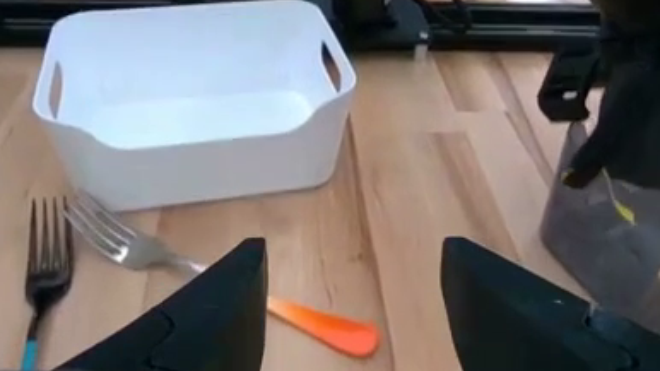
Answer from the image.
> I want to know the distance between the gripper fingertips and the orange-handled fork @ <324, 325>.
around 8.2 inches
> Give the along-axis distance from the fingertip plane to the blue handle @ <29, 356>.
around 5.2 inches
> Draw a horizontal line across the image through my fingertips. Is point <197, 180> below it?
no
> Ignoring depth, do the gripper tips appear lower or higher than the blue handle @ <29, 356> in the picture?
higher
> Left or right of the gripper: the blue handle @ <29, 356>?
left
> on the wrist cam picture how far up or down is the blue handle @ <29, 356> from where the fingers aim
5.4 inches down
